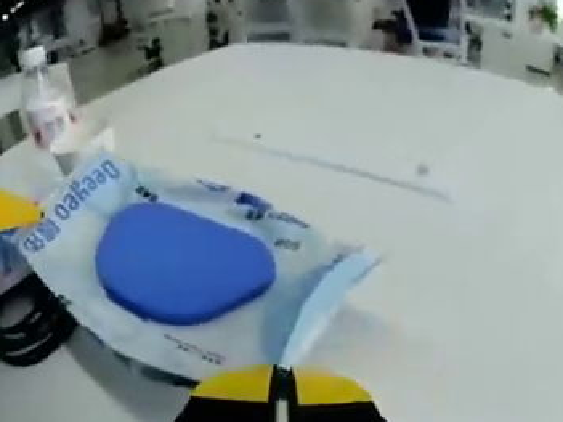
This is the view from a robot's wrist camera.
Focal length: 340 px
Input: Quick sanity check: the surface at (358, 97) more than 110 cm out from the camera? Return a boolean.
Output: False
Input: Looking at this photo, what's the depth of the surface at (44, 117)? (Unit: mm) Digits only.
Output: 294
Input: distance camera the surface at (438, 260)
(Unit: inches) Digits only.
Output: 9.1
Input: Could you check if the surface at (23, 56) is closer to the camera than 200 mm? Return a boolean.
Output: False
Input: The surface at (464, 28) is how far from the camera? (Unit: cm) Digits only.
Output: 207.0
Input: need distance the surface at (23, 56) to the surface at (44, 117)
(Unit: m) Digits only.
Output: 0.077
